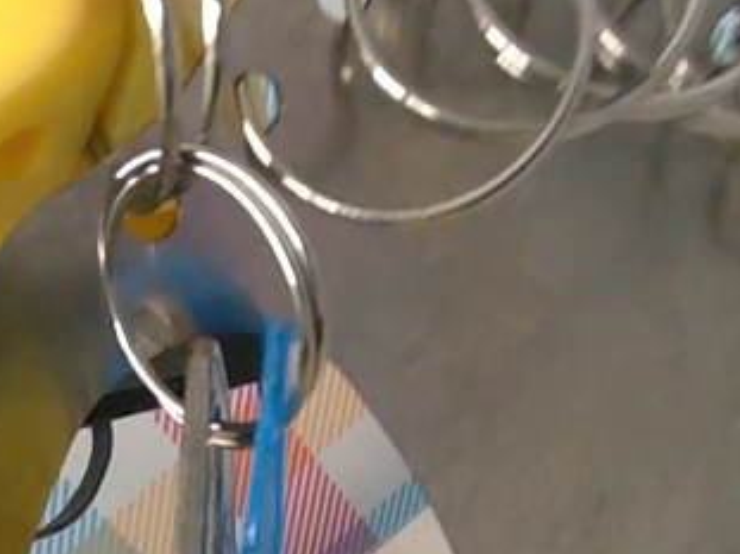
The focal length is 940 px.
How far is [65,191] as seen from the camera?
0.213 feet

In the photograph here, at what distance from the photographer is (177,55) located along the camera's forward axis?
57 mm

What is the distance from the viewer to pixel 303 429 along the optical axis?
82.9cm

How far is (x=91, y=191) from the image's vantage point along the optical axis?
0.066 m

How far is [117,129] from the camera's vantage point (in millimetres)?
61

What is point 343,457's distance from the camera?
854mm

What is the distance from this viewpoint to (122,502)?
2.509 feet

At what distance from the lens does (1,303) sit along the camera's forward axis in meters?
0.073

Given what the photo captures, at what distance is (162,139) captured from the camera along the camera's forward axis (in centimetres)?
6.1

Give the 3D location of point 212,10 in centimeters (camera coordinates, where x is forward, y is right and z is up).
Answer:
(5.9, -1.0, 1.6)
